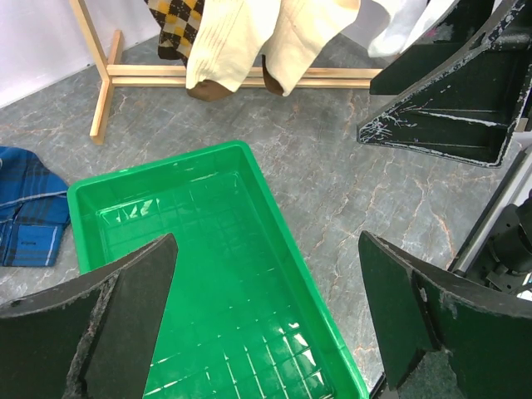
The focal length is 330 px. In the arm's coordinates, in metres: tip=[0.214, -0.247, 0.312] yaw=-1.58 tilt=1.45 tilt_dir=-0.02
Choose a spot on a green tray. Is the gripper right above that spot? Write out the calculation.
Green tray: at (248, 332)
Going straight down, the gripper lands at: (247, 345)
Offset right in the picture ≈ 0.000 m
Offset up in the picture ≈ 0.016 m
Picture right, in the arm's axes = (cos(yaw), sin(yaw)) = (cos(-1.58), sin(-1.58)) = (-0.009, -1.000)
Picture up, in the arm's axes = (-sin(yaw), cos(yaw)) = (1.000, -0.009)
Move = offset right × picture right + offset up × picture up = 0.000 × (-0.009, -1.000) + 0.016 × (1.000, -0.009) = (0.016, 0.000) m
Target = tip + move = (0.214, -0.247) + (0.016, 0.000) = (0.230, -0.247) m
Length of the move = √(0.016² + 0.000²) = 0.016 m
Lined up (within 0.02 m)? 0.016 < 0.02, so yes
